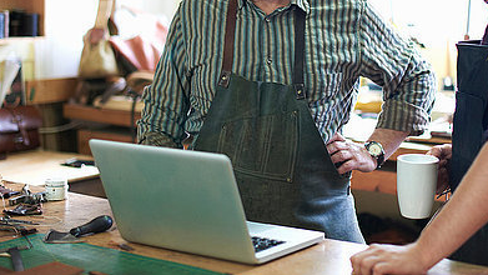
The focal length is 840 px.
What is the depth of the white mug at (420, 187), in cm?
208.6
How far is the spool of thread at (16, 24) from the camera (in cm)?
474.6
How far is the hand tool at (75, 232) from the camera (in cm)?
210.7
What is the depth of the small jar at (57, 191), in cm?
247.7
